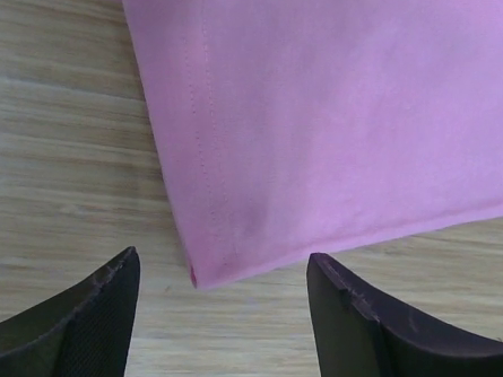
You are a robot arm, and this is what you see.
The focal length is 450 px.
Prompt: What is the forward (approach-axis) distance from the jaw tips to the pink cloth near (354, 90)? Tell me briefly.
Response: Looks like 5.6 centimetres.

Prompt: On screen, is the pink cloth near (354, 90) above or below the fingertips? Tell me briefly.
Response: The pink cloth near (354, 90) appears above the fingertips in the picture.

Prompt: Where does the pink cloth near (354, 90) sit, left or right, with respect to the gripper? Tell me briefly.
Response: Going by the photo, right.

